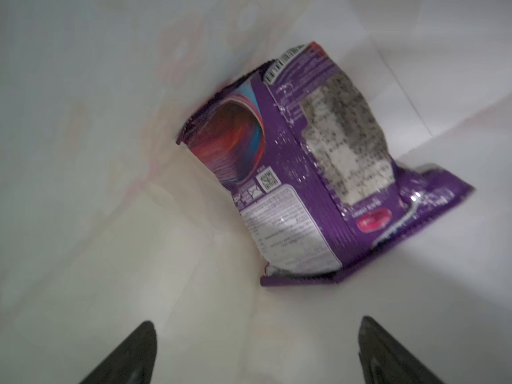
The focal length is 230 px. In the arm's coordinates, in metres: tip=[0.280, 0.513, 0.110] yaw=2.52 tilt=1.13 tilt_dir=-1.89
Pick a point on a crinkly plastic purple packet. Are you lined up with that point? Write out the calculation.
Crinkly plastic purple packet: at (287, 137)
Spot straight below the gripper: (322, 341)
Error right in the picture ≈ 0.018 m (measured in the arm's xy plane; from this camera angle, the point appears left of the landing spot)
Error up in the picture ≈ 0.116 m
Picture right, in the arm's axes = (cos(yaw), sin(yaw)) = (cos(2.52), sin(2.52)) = (-0.813, 0.582)
Picture up, in the arm's axes = (-sin(yaw), cos(yaw)) = (-0.582, -0.813)
Move = error right × picture right + error up × picture up = 0.018 × (-0.813, 0.582) + 0.116 × (-0.582, -0.813) = (-0.082, -0.084) m
Goal = tip + move = (0.280, 0.513) + (-0.082, -0.084) = (0.198, 0.429) m
Length of the move = √((-0.082)² + (-0.084)²) = 0.117 m
Lined up (within 0.02 m)? 0.117 ≥ 0.02, so no
